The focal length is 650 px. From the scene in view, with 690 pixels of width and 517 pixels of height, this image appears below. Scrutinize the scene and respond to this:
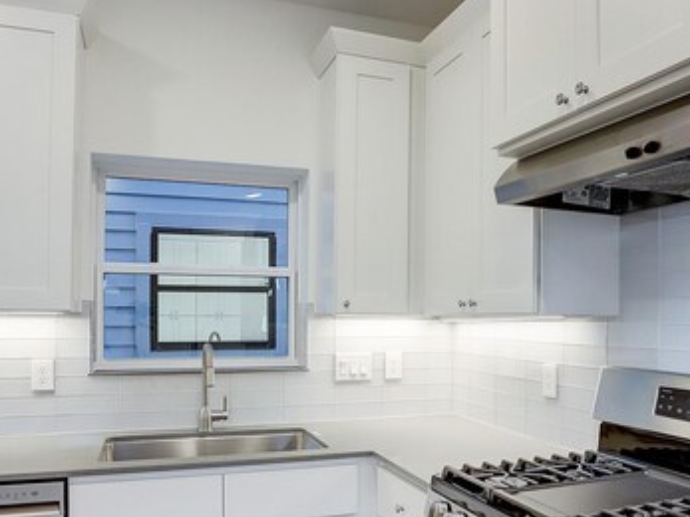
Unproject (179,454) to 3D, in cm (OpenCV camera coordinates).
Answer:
(-65, 78, 257)

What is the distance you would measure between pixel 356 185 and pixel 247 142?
53cm

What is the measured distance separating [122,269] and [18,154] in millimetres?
602

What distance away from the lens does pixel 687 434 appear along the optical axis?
156 cm

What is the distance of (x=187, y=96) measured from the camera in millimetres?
2785

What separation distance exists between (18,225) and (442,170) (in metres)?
1.50

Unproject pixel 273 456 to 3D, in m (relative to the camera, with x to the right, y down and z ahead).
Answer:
(-0.24, 0.68, 2.17)

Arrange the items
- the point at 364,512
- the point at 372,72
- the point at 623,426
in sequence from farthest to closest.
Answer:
the point at 372,72, the point at 364,512, the point at 623,426

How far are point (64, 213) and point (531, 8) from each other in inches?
64.8

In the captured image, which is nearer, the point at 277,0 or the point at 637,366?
the point at 637,366

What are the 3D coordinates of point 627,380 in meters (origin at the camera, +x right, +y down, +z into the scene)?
(0.82, 0.35, 1.80)

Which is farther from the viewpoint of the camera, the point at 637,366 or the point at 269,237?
the point at 269,237

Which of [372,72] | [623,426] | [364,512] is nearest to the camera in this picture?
[623,426]

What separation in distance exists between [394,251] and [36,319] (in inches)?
55.6

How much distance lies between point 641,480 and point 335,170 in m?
1.62

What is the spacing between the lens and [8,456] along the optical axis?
2176 mm

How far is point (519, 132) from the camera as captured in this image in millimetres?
1754

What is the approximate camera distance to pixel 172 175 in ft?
9.35

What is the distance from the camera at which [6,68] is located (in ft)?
7.62

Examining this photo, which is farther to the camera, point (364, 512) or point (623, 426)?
point (364, 512)

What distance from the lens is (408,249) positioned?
2.68 meters

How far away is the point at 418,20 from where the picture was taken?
123 inches

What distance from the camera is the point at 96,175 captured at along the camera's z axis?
2757 mm
